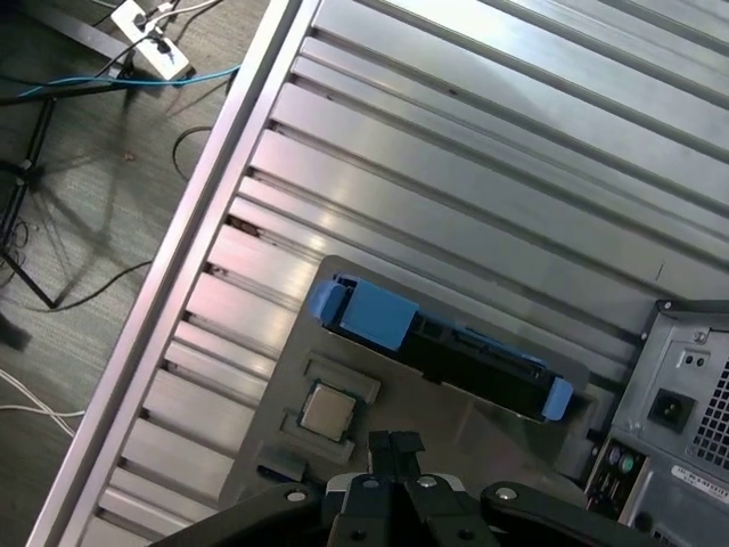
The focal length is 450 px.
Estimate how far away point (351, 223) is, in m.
0.345
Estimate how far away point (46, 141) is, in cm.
117.4
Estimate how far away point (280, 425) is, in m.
0.319
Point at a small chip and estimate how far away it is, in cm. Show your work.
Pixel: (330, 407)
Opposite edges: (318, 433), (338, 390)
Size in the image = sqrt((338 - 318)^2 + (433 - 390)^2) = 47 px
Real size ≈ 3.4 cm
Depth = focal length * real size / size in the image = 450 * 3.4 / 47 = 32.6 cm
